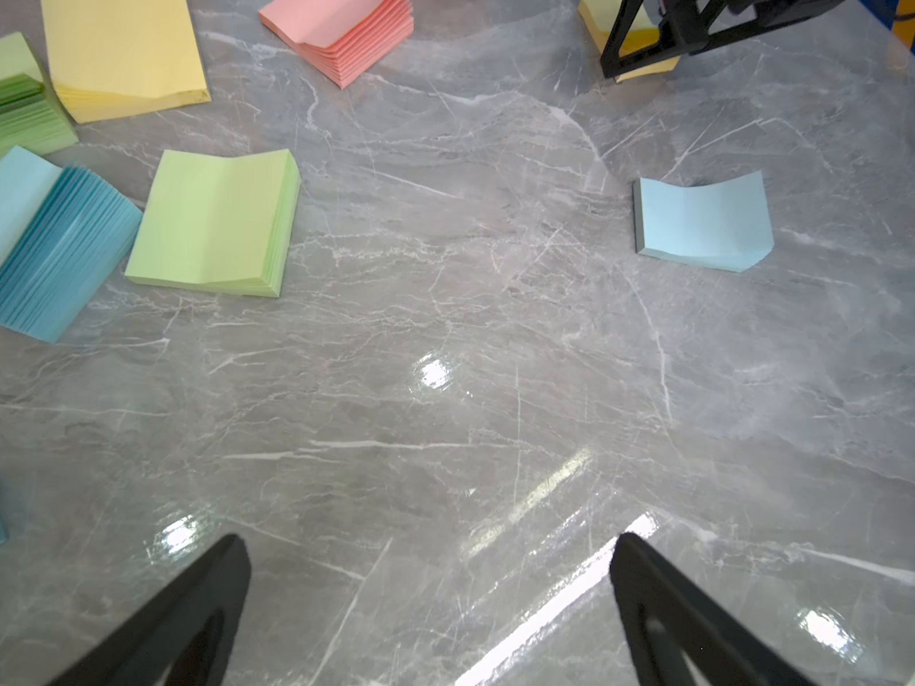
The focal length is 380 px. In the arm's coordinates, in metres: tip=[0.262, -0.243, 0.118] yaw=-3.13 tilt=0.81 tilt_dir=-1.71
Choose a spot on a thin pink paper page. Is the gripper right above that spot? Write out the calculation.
Thin pink paper page: at (313, 22)
Going straight down, the gripper lands at: (401, 516)
Offset right in the picture ≈ -0.068 m
Offset up in the picture ≈ 0.299 m
Picture right, in the arm's axes = (cos(yaw), sin(yaw)) = (cos(-3.13), sin(-3.13)) = (-1.000, -0.012)
Picture up, in the arm's axes = (-sin(yaw), cos(yaw)) = (0.012, -1.000)
Move = offset right × picture right + offset up × picture up = -0.068 × (-1.000, -0.012) + 0.299 × (0.012, -1.000) = (0.072, -0.298) m
New position = tip + move = (0.262, -0.243) + (0.072, -0.298) = (0.334, -0.541) m
Distance to move = √(0.072² + (-0.298)²) = 0.307 m
Lined up (within 0.02 m)? 0.307 ≥ 0.02, so no
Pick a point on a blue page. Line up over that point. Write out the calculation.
Blue page: at (702, 225)
Going straight down, the gripper lands at: (401, 516)
Offset right in the picture ≈ 0.199 m
Offset up in the picture ≈ 0.167 m
Picture right, in the arm's axes = (cos(yaw), sin(yaw)) = (cos(-3.13), sin(-3.13)) = (-1.000, -0.012)
Picture up, in the arm's axes = (-sin(yaw), cos(yaw)) = (0.012, -1.000)
Move = offset right × picture right + offset up × picture up = 0.199 × (-1.000, -0.012) + 0.167 × (0.012, -1.000) = (-0.197, -0.169) m
New position = tip + move = (0.262, -0.243) + (-0.197, -0.169) = (0.065, -0.412) m
Distance to move = √((-0.197)² + (-0.169)²) = 0.260 m
Lined up to begin with (within 0.02 m)? 0.260 ≥ 0.02, so no
